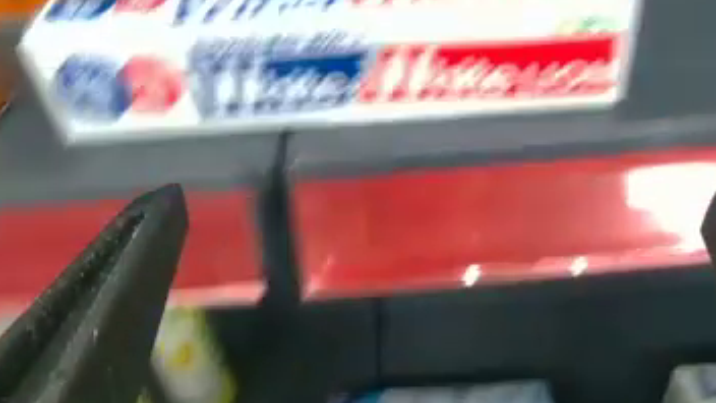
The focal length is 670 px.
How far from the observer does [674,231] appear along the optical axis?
23.0 cm

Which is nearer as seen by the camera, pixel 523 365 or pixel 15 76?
pixel 15 76

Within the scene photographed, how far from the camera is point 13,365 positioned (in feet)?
0.281

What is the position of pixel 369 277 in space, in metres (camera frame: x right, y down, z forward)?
(0.005, 0.027, 0.236)

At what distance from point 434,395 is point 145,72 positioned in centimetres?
43.9

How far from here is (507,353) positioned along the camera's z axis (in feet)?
2.152

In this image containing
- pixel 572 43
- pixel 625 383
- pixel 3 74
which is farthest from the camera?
pixel 625 383

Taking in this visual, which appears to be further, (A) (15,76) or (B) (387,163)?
(A) (15,76)

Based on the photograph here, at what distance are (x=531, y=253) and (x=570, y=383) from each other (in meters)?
0.448

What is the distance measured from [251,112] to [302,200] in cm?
4.2

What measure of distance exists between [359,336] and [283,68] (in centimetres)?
48.6

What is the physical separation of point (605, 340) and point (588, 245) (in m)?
0.472

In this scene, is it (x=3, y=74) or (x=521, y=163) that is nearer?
(x=521, y=163)

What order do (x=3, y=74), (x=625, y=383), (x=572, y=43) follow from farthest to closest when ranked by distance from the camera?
(x=625, y=383) > (x=3, y=74) > (x=572, y=43)

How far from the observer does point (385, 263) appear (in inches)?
9.24

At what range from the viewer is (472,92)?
241mm

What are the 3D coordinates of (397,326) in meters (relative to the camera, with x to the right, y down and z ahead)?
(0.043, 0.132, 0.690)

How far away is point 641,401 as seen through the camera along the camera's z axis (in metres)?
0.604

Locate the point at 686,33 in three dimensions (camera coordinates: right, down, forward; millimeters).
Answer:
(139, -71, 278)

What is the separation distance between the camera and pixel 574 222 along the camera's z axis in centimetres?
23.0

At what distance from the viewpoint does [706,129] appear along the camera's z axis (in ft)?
0.746

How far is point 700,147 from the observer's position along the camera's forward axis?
0.747 ft

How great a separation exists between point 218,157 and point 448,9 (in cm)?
9.5
